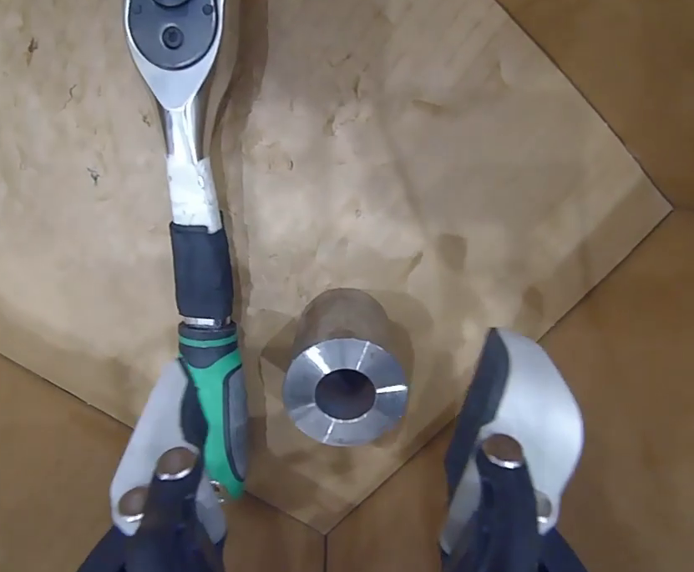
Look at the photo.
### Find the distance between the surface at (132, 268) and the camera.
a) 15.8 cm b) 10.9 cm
a)

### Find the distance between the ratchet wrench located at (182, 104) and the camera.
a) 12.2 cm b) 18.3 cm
a)

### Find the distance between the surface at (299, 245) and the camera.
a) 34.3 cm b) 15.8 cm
b)

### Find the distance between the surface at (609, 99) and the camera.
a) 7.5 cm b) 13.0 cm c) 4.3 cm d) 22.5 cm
b)

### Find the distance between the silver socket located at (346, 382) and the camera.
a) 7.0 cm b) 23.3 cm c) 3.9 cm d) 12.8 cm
d)

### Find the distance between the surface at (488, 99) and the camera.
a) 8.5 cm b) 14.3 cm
b)

